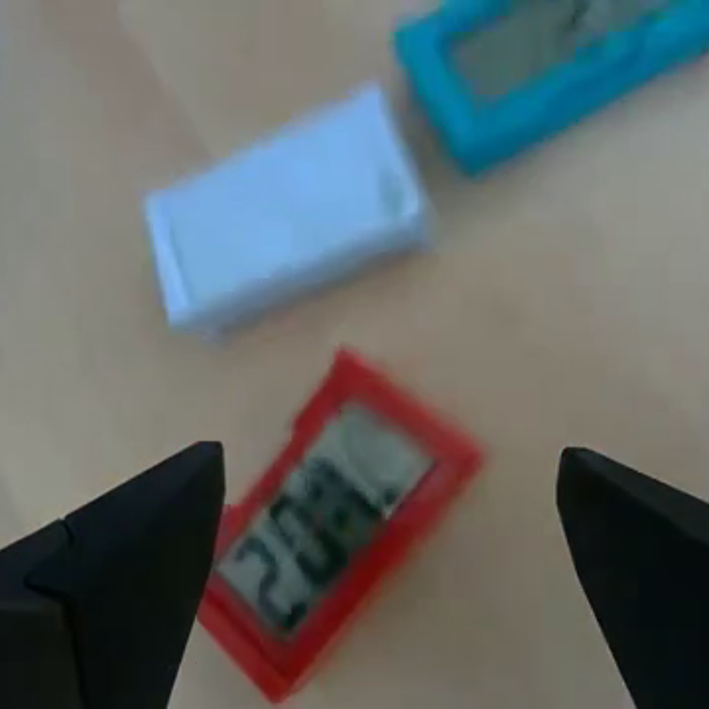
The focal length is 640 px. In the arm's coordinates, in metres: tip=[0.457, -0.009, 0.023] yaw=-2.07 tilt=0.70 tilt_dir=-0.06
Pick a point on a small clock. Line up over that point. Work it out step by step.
Small clock: at (333, 516)
Spot straight below the gripper: (407, 479)
Offset right in the image ≈ -0.015 m
Offset up in the image ≈ -0.007 m
Image right, in the arm's axes = (cos(yaw), sin(yaw)) = (cos(-2.07), sin(-2.07)) = (-0.479, -0.878)
Image up, in the arm's axes = (-sin(yaw), cos(yaw)) = (0.878, -0.479)
Move = offset right * image right + offset up * image up = -0.015 * (-0.479, -0.878) + (-0.007) * (0.878, -0.479) = (0.001, 0.017) m
Target = tip + move = (0.457, -0.009) + (0.001, 0.017) = (0.458, 0.008) m
Length of the move = sqrt(0.001^2 + 0.017^2) = 0.017 m
Lined up to begin with (within 0.02 m)? 0.017 < 0.02, so yes
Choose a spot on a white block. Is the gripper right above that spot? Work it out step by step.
White block: at (286, 205)
Spot straight below the gripper: (407, 479)
Offset right in the image ≈ -0.023 m
Offset up in the image ≈ 0.059 m
Image right, in the arm's axes = (cos(yaw), sin(yaw)) = (cos(-2.07), sin(-2.07)) = (-0.479, -0.878)
Image up, in the arm's axes = (-sin(yaw), cos(yaw)) = (0.878, -0.479)
Move = offset right * image right + offset up * image up = -0.023 * (-0.479, -0.878) + 0.059 * (0.878, -0.479) = (0.063, -0.008) m
Target = tip + move = (0.457, -0.009) + (0.063, -0.008) = (0.520, -0.017) m
Length of the move = sqrt(0.063^2 + (-0.008)^2) = 0.064 m
Lined up (within 0.02 m)? 0.064 >= 0.02, so no
